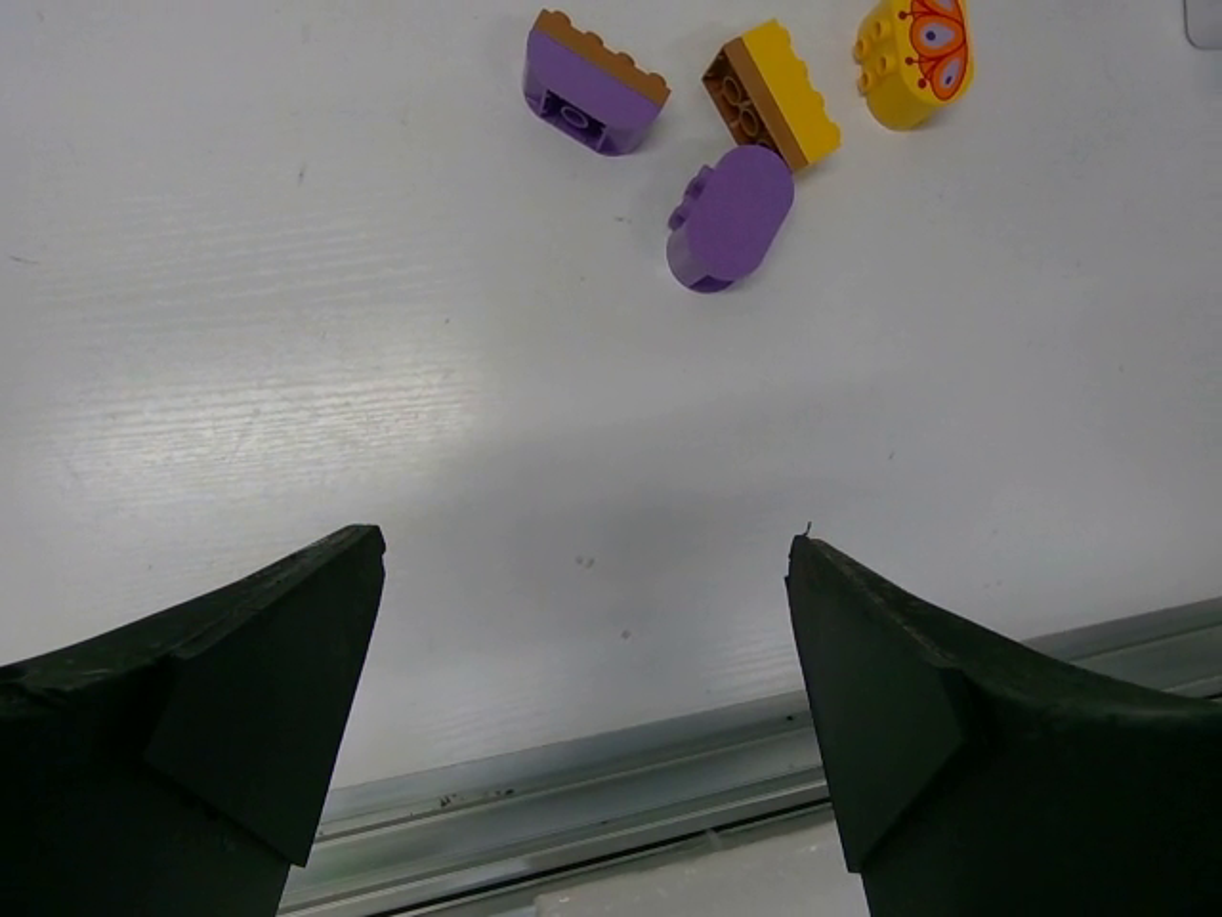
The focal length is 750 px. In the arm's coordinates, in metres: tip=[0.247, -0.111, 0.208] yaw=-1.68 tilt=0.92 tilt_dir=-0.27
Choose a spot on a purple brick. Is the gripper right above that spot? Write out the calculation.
Purple brick: pixel (736, 205)
Spot straight below the gripper: (510, 508)
Offset right in the image ≈ 0.094 m
Offset up in the image ≈ 0.134 m
Image right, in the arm's axes = (cos(yaw), sin(yaw)) = (cos(-1.68), sin(-1.68)) = (-0.109, -0.994)
Image up, in the arm's axes = (-sin(yaw), cos(yaw)) = (0.994, -0.109)
Move = offset right * image right + offset up * image up = 0.094 * (-0.109, -0.994) + 0.134 * (0.994, -0.109) = (0.123, -0.108) m
Target = tip + move = (0.247, -0.111) + (0.123, -0.108) = (0.370, -0.219) m
Distance to move = sqrt(0.123^2 + (-0.108)^2) = 0.164 m
Lined up (within 0.02 m)? 0.164 >= 0.02, so no
